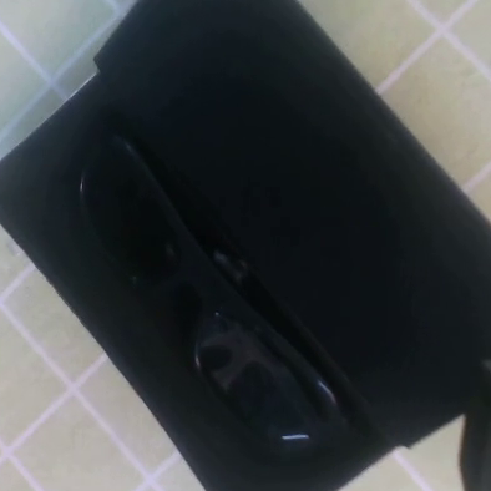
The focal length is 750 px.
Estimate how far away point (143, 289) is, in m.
0.264
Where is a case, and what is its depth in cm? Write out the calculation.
Position in the image: (379, 243)
Opposite edges: (110, 38), (416, 440)
Span in pixels = √((416 - 110)² + (440 - 38)²) = 505 px
Actual span ≈ 16.8 cm
Distance from the camera = focal length × actual span / span in pixels = 750 × 16.8 / 505 = 25.0 cm
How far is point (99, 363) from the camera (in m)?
0.302
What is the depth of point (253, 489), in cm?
25.3
